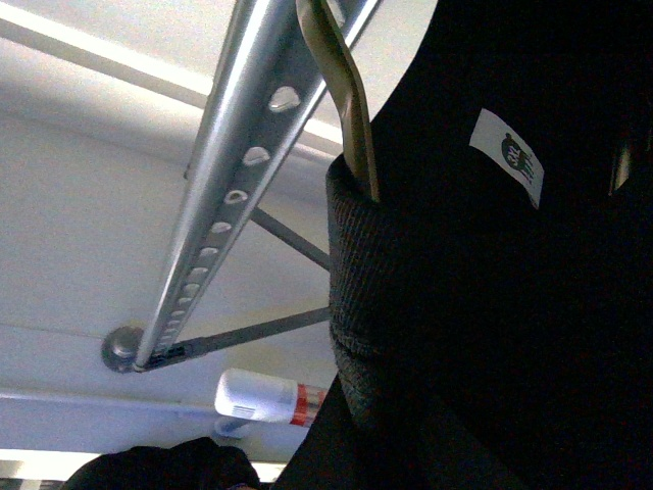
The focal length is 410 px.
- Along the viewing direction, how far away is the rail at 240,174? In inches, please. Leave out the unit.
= 10.8
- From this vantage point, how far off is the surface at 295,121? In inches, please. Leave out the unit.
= 9.6
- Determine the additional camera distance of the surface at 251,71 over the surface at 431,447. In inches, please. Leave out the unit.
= 4.9
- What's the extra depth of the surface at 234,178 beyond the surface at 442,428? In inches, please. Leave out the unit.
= 8.2
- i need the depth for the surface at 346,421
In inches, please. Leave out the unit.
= 2.6
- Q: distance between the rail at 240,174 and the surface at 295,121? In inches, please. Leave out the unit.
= 2.2
